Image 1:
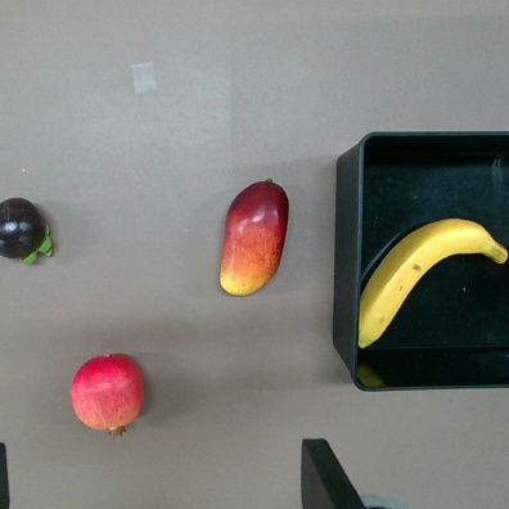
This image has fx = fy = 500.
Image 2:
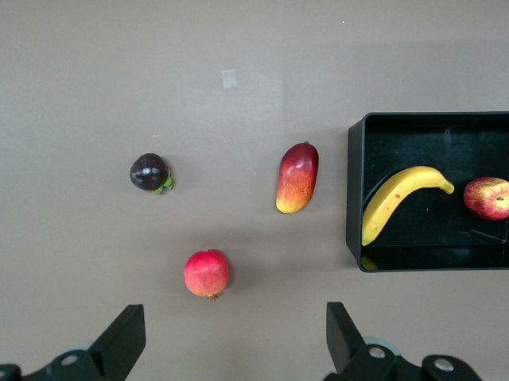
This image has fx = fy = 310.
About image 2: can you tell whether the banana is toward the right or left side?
right
